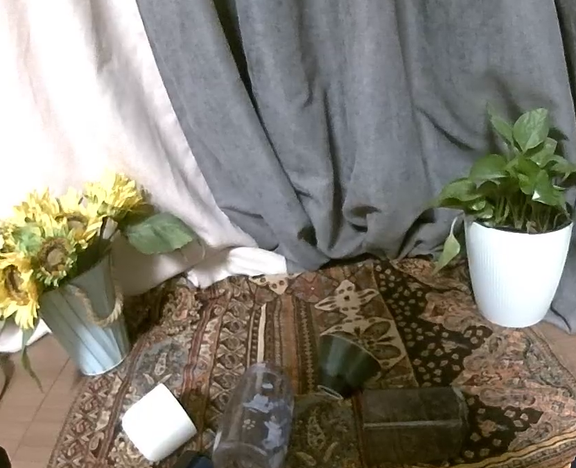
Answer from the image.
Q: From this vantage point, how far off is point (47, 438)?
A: about 0.479 m
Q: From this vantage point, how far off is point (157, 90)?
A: about 0.627 m
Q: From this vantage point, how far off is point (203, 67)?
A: about 0.515 m
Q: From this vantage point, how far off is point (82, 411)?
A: about 0.515 m
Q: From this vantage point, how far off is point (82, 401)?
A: about 0.535 m
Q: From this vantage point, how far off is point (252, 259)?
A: about 0.702 m
